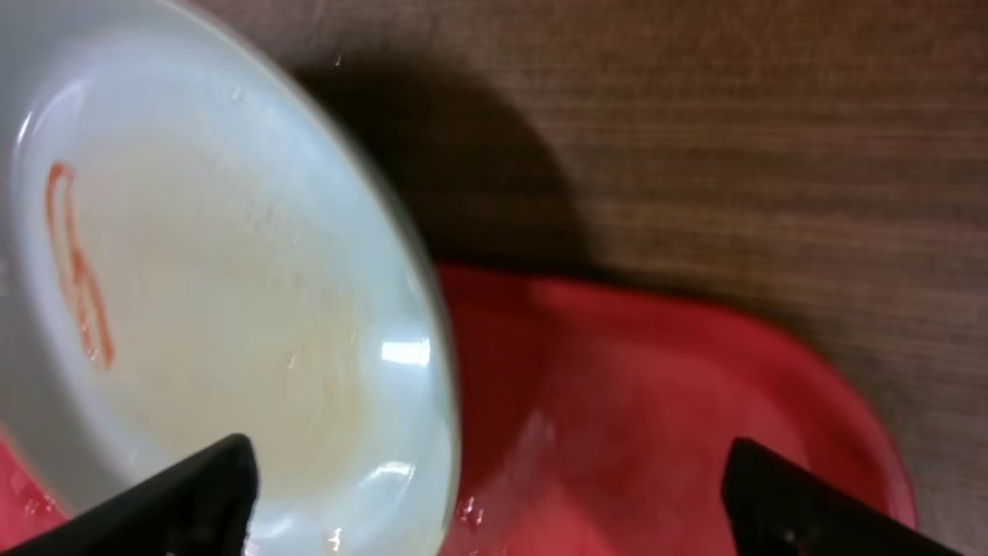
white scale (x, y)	Not in view.
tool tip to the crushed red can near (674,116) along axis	No crushed red can in this image.
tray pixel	(664,417)
